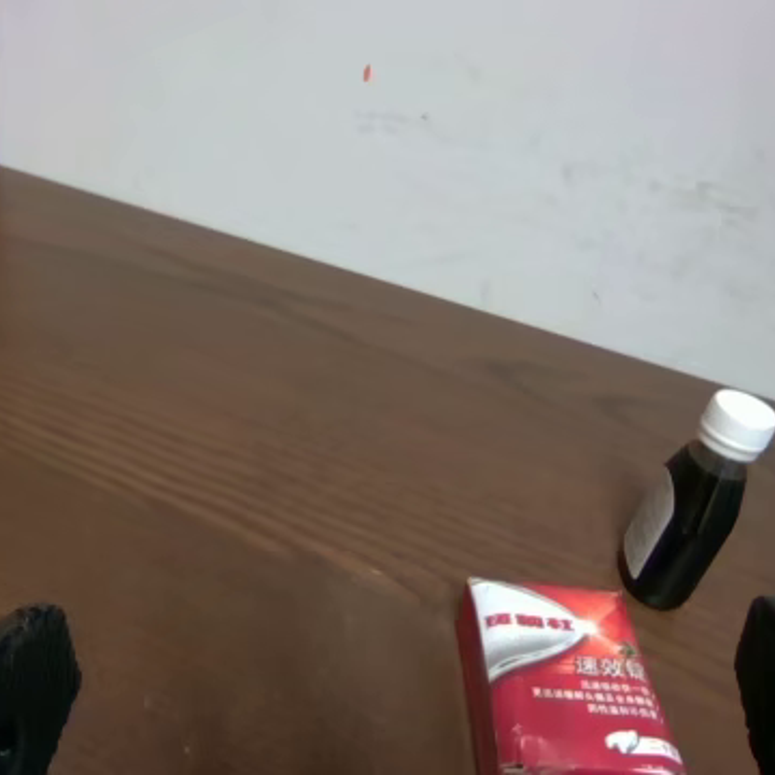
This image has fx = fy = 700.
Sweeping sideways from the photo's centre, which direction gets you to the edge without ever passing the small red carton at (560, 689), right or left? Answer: Left
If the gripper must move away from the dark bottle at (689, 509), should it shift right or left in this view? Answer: Left
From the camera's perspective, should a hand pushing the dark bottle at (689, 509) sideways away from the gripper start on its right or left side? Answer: Left
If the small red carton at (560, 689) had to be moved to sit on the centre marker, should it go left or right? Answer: Left
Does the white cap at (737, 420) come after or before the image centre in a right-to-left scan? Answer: Before
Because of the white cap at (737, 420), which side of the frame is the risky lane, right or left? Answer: Right
